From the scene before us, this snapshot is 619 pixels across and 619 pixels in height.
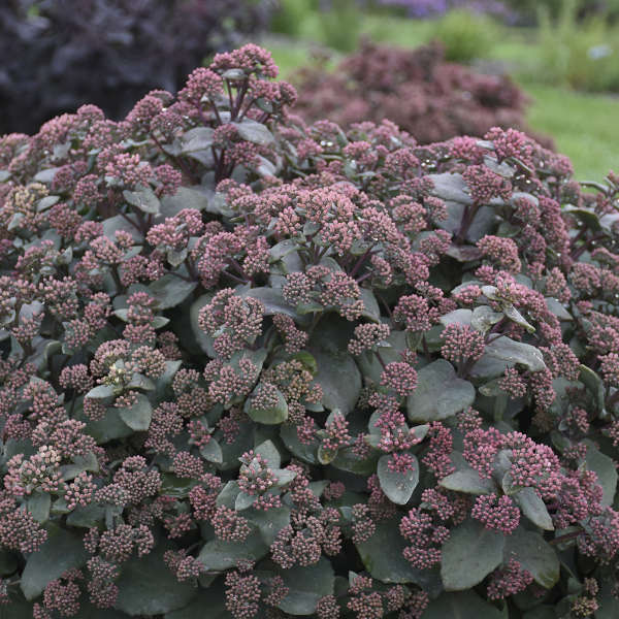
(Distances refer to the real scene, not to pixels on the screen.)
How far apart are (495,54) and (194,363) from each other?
1411 cm

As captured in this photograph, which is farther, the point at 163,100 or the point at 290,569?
the point at 163,100

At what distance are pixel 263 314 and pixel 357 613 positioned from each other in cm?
80

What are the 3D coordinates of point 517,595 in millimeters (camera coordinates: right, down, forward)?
(544, 749, 1904)

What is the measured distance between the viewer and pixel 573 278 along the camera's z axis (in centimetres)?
228

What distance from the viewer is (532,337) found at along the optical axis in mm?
2092

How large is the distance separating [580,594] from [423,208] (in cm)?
112

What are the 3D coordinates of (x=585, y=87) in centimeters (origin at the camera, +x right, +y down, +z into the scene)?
(454, -366, 1198)

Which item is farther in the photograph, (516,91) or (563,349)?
(516,91)

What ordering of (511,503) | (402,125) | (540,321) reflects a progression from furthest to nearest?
(402,125), (540,321), (511,503)

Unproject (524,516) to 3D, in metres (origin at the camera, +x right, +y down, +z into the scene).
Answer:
(0.56, 0.54, 1.88)

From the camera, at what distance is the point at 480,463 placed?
172 centimetres

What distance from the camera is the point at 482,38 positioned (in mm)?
12000

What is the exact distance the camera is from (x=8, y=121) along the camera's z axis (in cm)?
611

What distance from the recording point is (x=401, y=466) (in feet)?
5.70

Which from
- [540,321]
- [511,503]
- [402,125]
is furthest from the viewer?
[402,125]

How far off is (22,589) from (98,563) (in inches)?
10.8

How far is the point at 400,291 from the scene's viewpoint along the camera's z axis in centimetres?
214

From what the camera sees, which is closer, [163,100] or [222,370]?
[222,370]

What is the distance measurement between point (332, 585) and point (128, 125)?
59.2 inches

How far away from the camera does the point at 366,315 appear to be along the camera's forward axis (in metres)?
1.84

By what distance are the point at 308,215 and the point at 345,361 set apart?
0.40 metres

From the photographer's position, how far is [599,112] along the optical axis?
10.2 m
